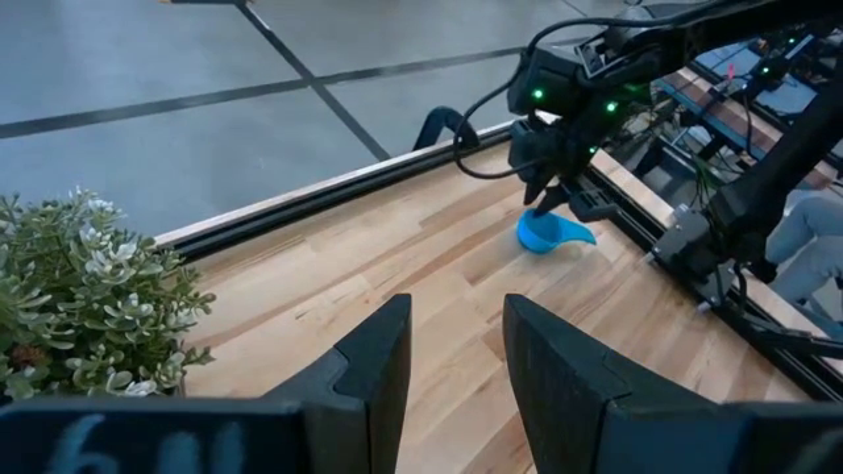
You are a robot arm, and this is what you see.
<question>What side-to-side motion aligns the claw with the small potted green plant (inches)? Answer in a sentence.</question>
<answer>The side offset from the fingertips to the small potted green plant works out to 6.1 in to the left.</answer>
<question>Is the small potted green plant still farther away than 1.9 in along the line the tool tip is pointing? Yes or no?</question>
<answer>Yes</answer>
